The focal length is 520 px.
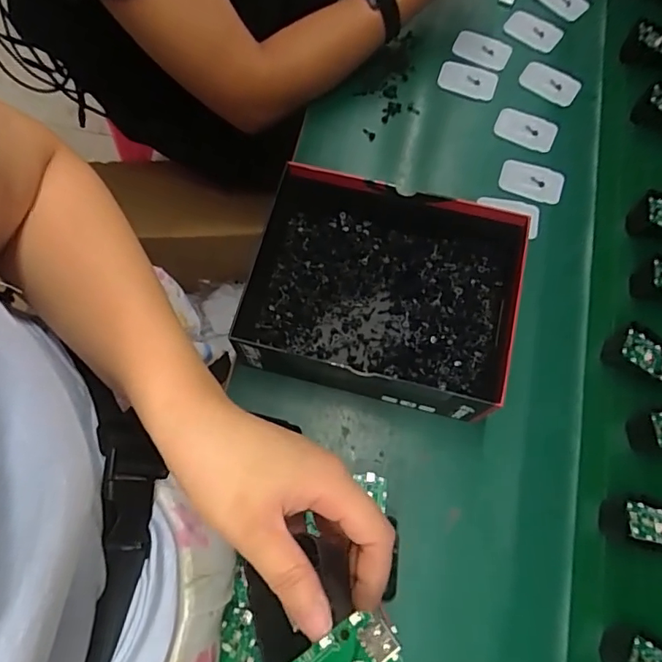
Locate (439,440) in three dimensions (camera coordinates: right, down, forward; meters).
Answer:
(0.106, 0.106, 0.502)

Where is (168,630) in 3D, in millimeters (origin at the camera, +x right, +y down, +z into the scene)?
(-86, 159, 274)

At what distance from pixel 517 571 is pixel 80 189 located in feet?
1.50

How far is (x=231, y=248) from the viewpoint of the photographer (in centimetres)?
102.0

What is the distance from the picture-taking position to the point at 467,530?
47.8cm

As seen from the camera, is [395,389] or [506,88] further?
[506,88]

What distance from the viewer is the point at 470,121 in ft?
2.08

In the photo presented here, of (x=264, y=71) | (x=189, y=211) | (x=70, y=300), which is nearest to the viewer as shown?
(x=70, y=300)

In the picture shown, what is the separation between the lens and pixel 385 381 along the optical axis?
0.44 metres

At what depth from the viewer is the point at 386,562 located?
9.18 inches

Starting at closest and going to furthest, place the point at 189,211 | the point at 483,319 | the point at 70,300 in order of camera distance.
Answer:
1. the point at 70,300
2. the point at 483,319
3. the point at 189,211

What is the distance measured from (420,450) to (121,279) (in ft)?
1.11

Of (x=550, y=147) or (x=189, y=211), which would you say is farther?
(x=189, y=211)

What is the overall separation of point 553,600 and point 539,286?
1.038 ft

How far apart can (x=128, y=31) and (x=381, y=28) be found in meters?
0.28

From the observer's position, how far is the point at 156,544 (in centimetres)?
28.4

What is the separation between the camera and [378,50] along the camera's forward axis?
0.67 m

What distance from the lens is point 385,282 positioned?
0.55 m

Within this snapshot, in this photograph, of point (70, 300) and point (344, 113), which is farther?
point (344, 113)

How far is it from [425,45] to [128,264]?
1.932ft

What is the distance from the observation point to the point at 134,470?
0.29 meters

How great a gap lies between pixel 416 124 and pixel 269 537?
550mm

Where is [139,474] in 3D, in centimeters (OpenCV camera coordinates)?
(-10.7, 8.0, 28.7)
